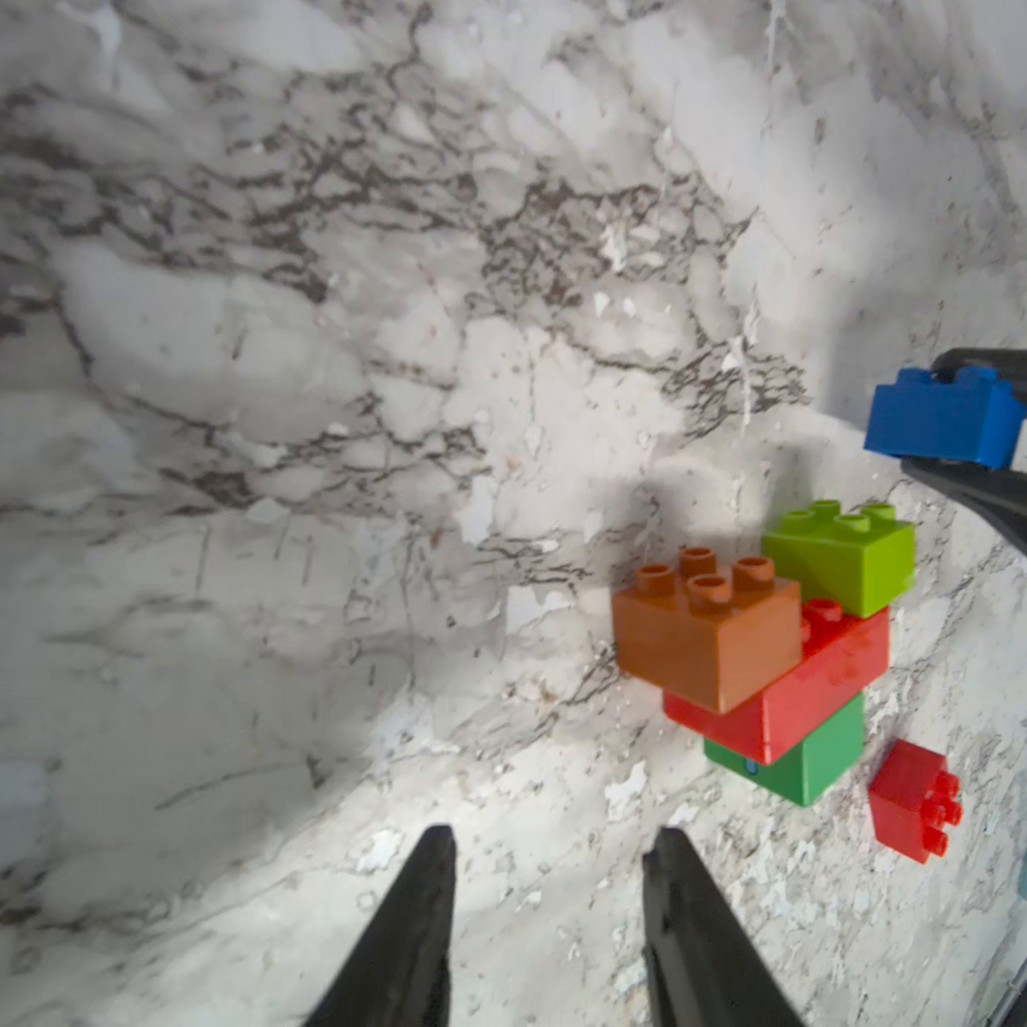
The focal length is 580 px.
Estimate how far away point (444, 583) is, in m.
0.119
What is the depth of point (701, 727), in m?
0.152
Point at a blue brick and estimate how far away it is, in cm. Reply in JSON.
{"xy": [959, 418], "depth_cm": 14.5}
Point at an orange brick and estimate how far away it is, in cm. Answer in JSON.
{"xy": [708, 632], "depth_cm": 12.1}
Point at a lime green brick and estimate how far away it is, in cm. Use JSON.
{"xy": [845, 554], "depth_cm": 15.5}
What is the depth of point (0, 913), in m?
0.082
